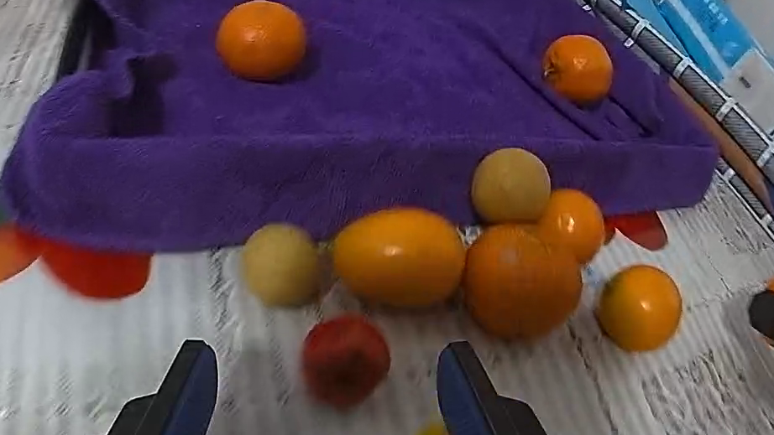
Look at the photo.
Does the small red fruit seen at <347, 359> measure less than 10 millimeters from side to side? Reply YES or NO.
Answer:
NO
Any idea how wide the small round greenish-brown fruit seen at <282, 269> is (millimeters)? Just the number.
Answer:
23
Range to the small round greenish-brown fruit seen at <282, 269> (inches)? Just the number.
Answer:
5.9
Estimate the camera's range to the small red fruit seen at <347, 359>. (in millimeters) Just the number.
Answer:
134
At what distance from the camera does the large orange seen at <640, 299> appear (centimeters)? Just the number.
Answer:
16.2
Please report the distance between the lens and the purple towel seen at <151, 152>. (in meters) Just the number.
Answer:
0.142
